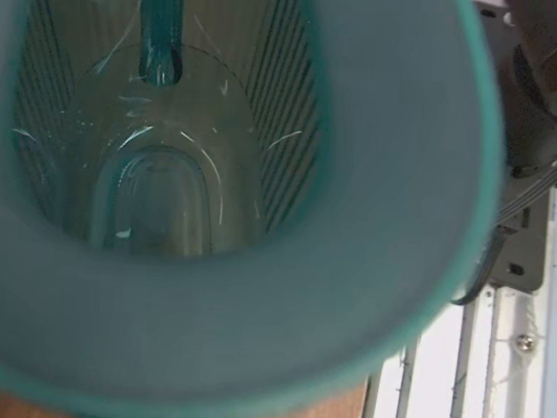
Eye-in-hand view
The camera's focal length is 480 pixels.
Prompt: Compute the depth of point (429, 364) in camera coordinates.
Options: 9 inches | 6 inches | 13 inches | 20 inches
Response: 13 inches

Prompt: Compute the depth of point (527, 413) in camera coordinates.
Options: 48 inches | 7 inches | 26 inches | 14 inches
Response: 14 inches

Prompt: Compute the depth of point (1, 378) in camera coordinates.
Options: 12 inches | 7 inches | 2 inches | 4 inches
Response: 2 inches

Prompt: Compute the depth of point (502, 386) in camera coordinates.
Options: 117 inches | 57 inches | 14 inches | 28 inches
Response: 14 inches

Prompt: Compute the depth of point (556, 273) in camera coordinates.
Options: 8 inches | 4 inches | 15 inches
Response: 15 inches

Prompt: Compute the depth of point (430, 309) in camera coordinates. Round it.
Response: 3 inches

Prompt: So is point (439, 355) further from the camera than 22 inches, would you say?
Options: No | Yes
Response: No

